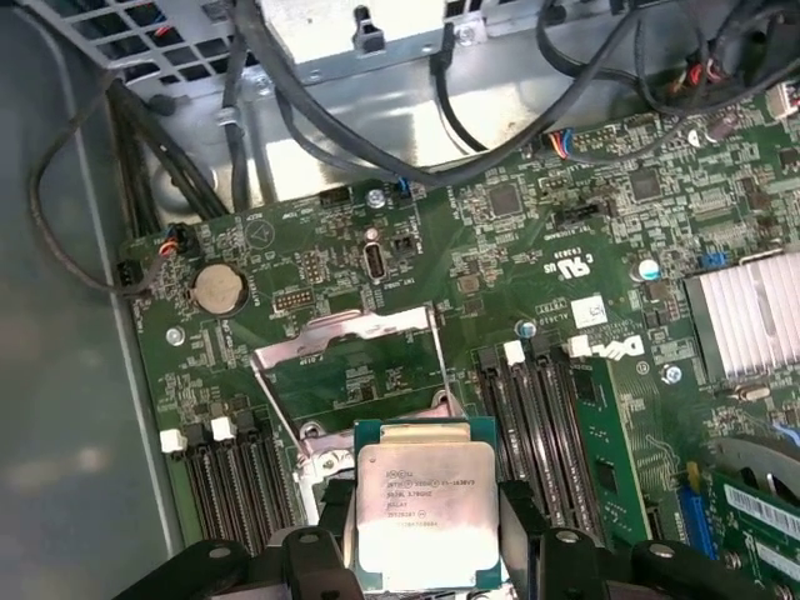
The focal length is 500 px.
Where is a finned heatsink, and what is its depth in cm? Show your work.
Pixel: (744, 319)
Edges: (741, 265), (768, 370)
Apparent size = sqrt((768 - 741)**2 + (370 - 265)**2) = 108 px
Actual size ~ 4.2 cm
Distance = focal length * actual size / apparent size = 500 * 4.2 / 108 = 19.4 cm
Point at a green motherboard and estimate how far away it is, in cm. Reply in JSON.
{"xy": [500, 251], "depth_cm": 20.5}
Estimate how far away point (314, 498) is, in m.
0.201
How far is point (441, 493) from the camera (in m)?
0.150
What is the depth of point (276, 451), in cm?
20.4
